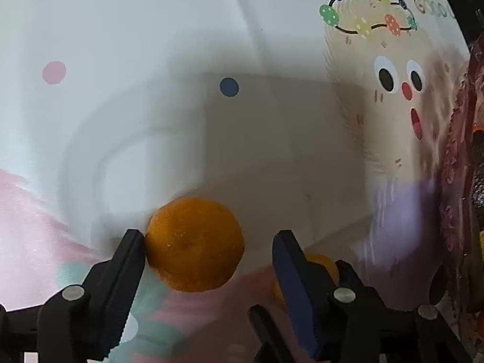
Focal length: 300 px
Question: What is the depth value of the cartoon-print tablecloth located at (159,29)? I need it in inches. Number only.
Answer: 5.7

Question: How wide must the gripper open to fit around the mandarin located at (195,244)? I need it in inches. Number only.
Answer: 1.6

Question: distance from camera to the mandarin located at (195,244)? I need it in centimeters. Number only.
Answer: 10.8

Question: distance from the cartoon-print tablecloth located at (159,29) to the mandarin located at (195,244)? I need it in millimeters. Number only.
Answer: 109

